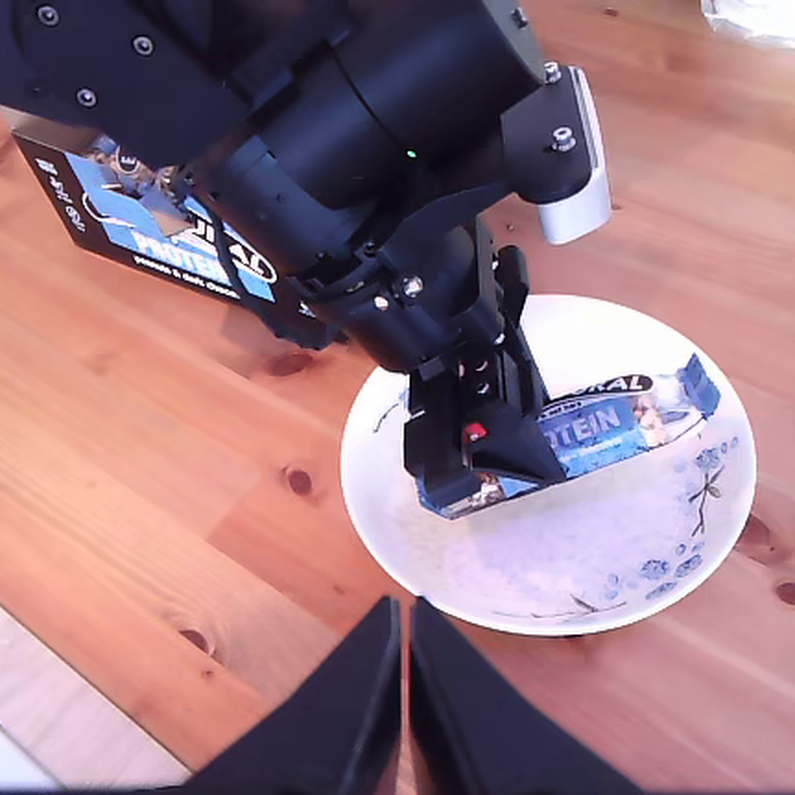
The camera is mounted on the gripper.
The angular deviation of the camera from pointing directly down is 38 deg.
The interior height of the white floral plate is 1.2 in.
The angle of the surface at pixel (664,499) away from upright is 83 deg.
